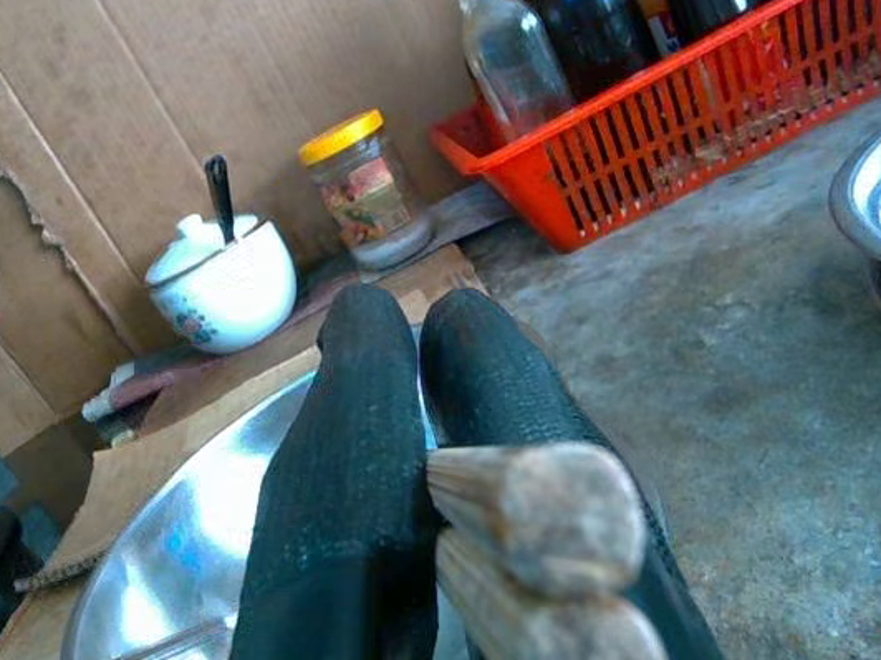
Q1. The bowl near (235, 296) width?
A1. approx. 10.2 cm

